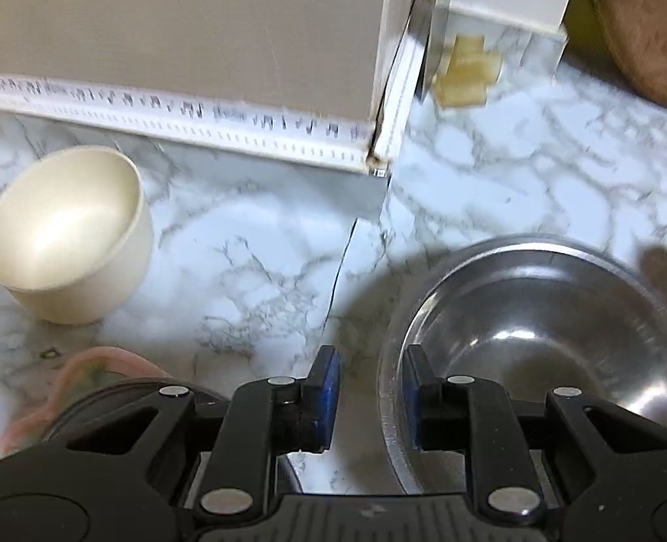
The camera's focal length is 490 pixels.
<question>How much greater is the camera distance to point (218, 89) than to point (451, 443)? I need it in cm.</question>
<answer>18.5</answer>
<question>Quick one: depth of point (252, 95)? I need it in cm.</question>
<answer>28.4</answer>
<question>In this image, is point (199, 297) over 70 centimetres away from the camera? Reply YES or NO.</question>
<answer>NO</answer>
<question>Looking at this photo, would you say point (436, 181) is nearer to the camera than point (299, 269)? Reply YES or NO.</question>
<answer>NO</answer>
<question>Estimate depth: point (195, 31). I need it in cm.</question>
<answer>25.1</answer>
